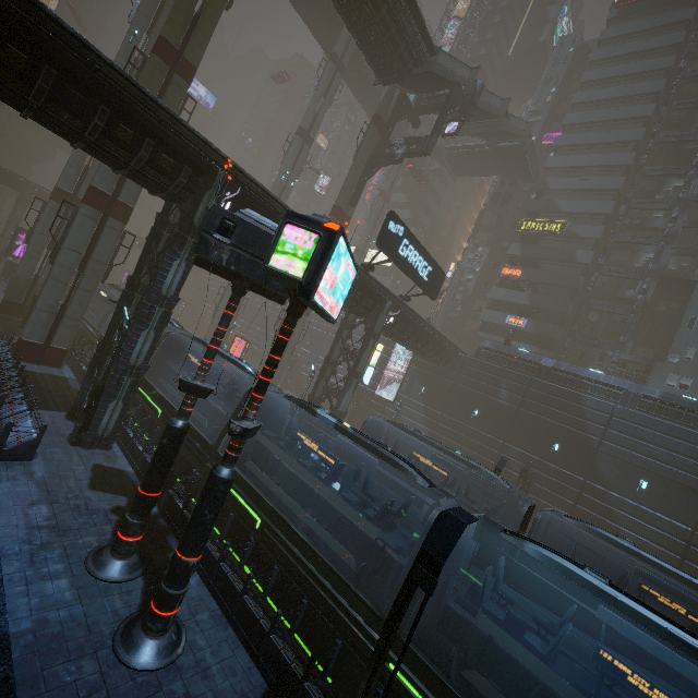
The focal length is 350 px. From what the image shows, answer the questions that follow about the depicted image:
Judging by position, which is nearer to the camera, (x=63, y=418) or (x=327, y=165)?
(x=63, y=418)

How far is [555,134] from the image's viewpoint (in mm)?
47594

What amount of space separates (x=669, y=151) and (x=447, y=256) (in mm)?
32164

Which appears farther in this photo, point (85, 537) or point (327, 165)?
point (327, 165)

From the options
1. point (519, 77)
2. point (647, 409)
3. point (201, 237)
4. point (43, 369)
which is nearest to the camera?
point (201, 237)

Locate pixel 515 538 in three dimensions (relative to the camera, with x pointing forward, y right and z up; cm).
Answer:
(782, 373, -424)

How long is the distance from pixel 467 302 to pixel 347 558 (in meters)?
42.7

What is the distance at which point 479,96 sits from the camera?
2964 centimetres

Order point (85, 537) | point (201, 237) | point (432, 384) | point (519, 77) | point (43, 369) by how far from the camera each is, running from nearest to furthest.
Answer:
point (201, 237) → point (85, 537) → point (43, 369) → point (432, 384) → point (519, 77)

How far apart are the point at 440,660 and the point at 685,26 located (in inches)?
2564

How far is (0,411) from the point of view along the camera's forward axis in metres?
12.7

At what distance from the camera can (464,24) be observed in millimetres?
63031

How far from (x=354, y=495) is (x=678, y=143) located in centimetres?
5391

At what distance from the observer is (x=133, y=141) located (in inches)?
445

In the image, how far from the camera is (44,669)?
617cm

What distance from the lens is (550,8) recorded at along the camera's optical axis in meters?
57.3

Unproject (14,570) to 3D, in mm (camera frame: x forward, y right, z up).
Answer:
(7645, -7322, -4861)

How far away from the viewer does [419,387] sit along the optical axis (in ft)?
117

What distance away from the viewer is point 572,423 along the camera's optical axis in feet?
88.7

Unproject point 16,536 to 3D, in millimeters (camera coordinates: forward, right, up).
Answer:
(8492, -8081, -4551)

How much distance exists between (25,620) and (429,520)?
842 cm

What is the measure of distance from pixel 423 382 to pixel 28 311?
106 feet

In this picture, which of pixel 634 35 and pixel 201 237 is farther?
pixel 634 35
